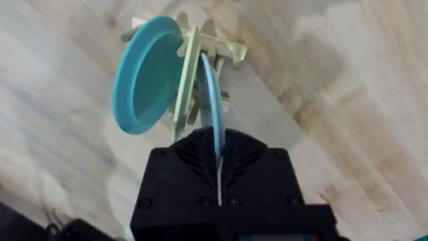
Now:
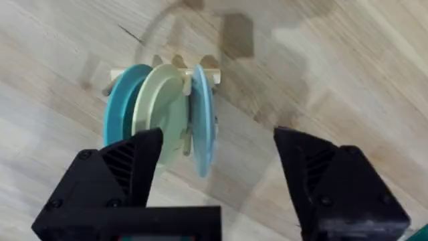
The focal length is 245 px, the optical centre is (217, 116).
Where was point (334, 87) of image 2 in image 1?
[370, 83]
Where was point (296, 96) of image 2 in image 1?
[328, 84]
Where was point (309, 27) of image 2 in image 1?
[364, 11]
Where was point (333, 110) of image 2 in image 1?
[361, 108]
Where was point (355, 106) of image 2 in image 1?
[384, 108]
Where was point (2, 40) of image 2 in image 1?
out of view
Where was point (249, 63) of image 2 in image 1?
[289, 38]
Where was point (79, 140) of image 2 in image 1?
[92, 82]
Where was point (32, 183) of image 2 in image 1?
[36, 116]
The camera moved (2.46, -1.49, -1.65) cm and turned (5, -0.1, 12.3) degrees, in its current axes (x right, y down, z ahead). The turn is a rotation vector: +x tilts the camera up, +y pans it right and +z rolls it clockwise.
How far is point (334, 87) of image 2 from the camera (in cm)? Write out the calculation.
In image 1: (370, 83)
Lens distortion: small
Corrected for the turn = (370, 83) rotated by (-5, 0.1, -12.3) degrees = (360, 73)
Shift in x = 360 - 334 = 26 px
Pixels from centre = 360 - 217 = 143 px
Depth = (focal length * move right - pixels from centre * move ahead) / shift = (245 * 2.46 - 143 * (-1.65)) / 26 = (602.7 - (-235.95)) / 26 = 838.65 / 26 = 32.3 cm
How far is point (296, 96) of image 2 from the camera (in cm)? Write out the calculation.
In image 1: (328, 84)
Lens distortion: small
Corrected for the turn = (328, 84) rotated by (-5, 0.1, -12.3) degrees = (320, 83)
Shift in x = 320 - 296 = 24 px
Pixels from centre = 320 - 217 = 103 px
Depth = (focal length * move right - pixels from centre * move ahead) / shift = (245 * 2.46 - 103 * (-1.65)) / 24 = (602.7 - (-169.95)) / 24 = 772.65 / 24 = 32.2 cm
